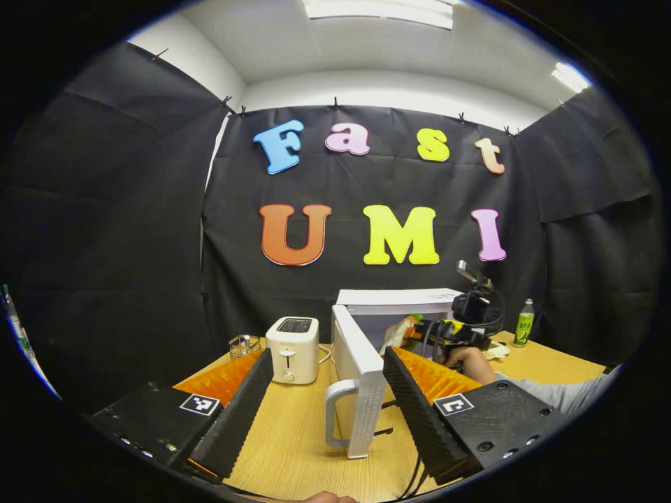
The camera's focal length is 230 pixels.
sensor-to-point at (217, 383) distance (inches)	3.3
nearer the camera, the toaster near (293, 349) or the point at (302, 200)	toaster near (293, 349)
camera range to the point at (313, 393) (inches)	17.2
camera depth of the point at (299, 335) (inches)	19.5
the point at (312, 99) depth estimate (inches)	46.6
